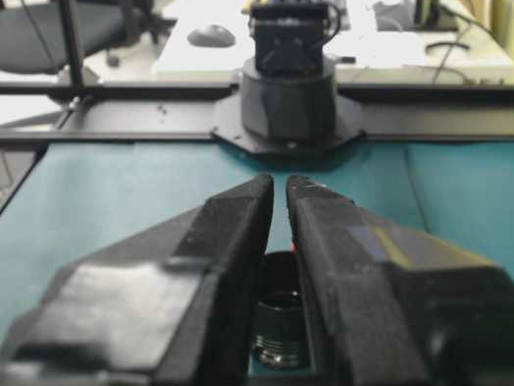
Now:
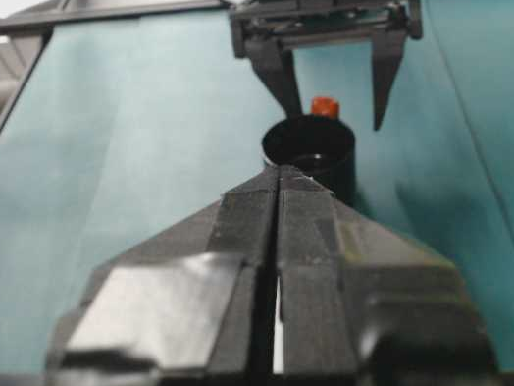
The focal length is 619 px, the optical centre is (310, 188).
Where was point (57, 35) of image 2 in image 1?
[51, 153]
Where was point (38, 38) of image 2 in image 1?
[31, 154]
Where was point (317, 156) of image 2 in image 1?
[295, 294]
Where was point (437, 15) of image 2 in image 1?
[415, 168]
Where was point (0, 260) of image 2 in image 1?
out of view
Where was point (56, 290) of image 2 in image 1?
out of view
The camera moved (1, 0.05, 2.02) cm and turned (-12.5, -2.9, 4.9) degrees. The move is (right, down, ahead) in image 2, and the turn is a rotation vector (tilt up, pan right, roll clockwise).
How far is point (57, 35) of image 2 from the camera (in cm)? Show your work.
In image 1: (51, 153)
Lens distortion: small
Corrected for the turn = (51, 153) rotated by (12.5, 2.9, -4.9) degrees = (71, 38)
Shift in x = 71 - 57 = 14 px
Pixels from centre = 71 - 310 = -239 px
Depth = (focal length · move right - pixels from centre · move ahead) / shift = (619 · 1 - (-239) · 2.02) / 14 = (619 - (-482.78)) / 14 = 1101.78 / 14 = 78.7 cm
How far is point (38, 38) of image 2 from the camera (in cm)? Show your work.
In image 1: (31, 154)
Lens distortion: small
Corrected for the turn = (31, 154) rotated by (12.5, 2.9, -4.9) degrees = (52, 40)
Shift in x = 52 - 38 = 14 px
Pixels from centre = 52 - 310 = -258 px
Depth = (focal length · move right - pixels from centre · move ahead) / shift = (619 · 1 - (-258) · 2.02) / 14 = (619 - (-521.16)) / 14 = 1140.16 / 14 = 81.4 cm
